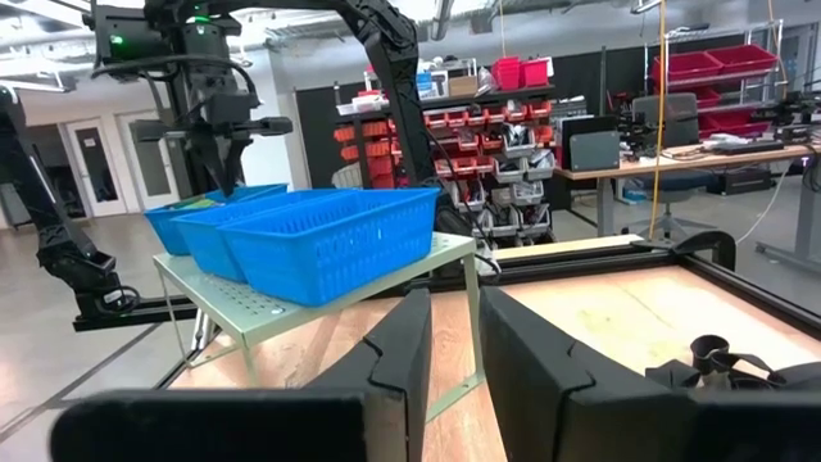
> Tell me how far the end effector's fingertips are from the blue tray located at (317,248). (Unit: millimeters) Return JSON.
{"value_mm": 171}
